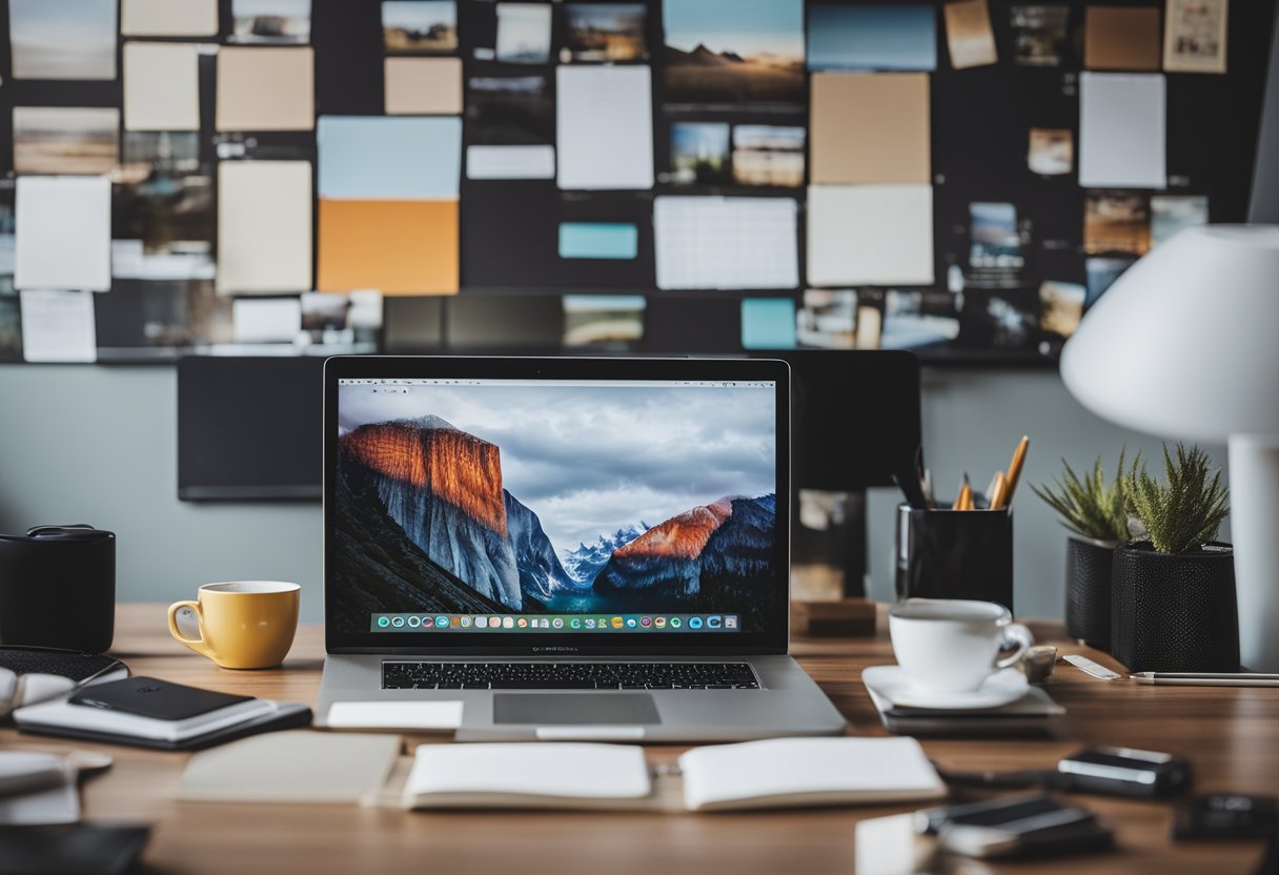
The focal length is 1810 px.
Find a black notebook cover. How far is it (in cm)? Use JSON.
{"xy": [193, 744], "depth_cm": 118.2}
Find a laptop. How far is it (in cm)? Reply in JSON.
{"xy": [566, 548], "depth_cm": 138.0}
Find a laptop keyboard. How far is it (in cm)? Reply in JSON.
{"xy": [567, 674], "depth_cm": 133.4}
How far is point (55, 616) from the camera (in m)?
1.406
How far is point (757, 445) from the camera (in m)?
1.401
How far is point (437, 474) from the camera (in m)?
1.386
